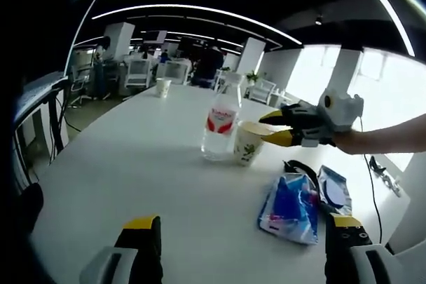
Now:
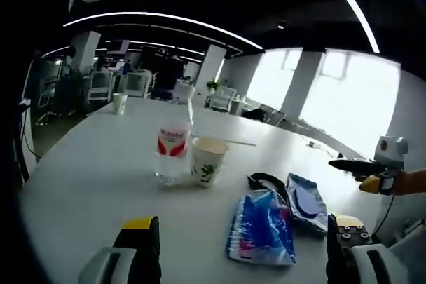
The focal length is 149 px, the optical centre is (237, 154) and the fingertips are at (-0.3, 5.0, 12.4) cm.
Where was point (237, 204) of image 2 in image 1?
[272, 184]
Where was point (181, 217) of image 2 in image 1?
[221, 188]
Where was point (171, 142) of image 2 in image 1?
[220, 120]
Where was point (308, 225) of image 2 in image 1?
[333, 212]
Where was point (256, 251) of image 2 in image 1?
[284, 223]
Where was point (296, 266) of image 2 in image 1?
[317, 245]
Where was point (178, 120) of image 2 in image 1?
[226, 103]
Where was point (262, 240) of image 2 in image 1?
[290, 215]
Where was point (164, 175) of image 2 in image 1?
[209, 151]
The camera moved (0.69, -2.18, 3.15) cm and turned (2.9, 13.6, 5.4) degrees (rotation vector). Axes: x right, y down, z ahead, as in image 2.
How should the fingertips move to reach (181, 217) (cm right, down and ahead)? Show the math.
Match in image 1: (221, 188)
Lens distortion: too large to triangulate
Depth ≈ 19.8 cm
Right of the camera ≈ -8.4 cm
Down from the camera ≈ 9.4 cm
Offset = (right, down, depth) - fingertips = (-8.4, 9.4, 19.8) - (-0.3, 5.0, 12.4) = (-8.1, 4.4, 7.4) cm
Between the fingers? no
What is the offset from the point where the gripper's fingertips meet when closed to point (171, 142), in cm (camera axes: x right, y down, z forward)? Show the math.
Match in image 1: (220, 120)
Lens distortion: too large to triangulate
Depth ≈ 21.1 cm
Right of the camera ≈ -10.2 cm
Down from the camera ≈ -1.8 cm
Offset = (right, down, depth) - fingertips = (-10.2, -1.8, 21.1) - (-0.3, 5.0, 12.4) = (-9.9, -6.8, 8.7) cm
Between the fingers? no
